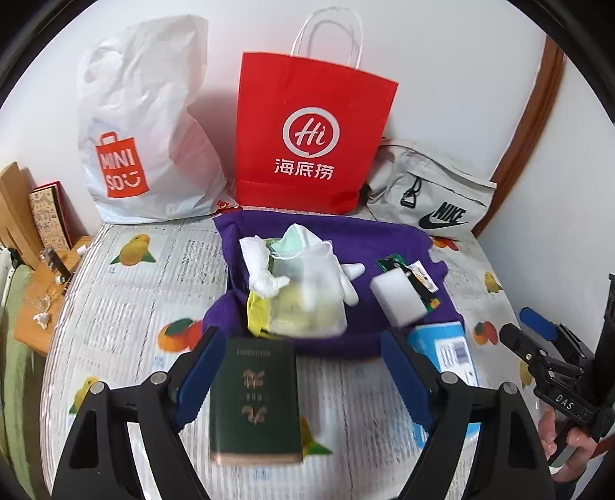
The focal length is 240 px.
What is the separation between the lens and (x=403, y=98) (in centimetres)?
36.7

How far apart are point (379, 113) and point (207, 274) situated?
13.75 inches

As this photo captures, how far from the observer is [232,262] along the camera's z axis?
29.2cm

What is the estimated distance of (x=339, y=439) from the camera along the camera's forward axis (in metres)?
0.21

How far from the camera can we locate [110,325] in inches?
8.97

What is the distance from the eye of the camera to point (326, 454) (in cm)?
19.9

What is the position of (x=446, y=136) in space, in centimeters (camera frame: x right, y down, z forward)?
(35.1, -32.0, 43.5)

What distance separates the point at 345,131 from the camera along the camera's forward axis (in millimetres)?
313

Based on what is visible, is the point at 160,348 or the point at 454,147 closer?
the point at 160,348

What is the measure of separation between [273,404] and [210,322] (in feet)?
0.37

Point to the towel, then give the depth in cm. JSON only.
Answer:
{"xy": [384, 246], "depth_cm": 41.0}

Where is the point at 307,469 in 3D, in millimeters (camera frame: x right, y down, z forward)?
(4, 217, 185)

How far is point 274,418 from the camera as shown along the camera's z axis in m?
0.17

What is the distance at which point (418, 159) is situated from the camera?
0.37 m

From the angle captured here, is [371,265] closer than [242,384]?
No

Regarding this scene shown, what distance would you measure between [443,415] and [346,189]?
0.39 meters

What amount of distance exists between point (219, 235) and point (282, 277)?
16.0cm

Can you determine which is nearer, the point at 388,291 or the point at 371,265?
the point at 388,291
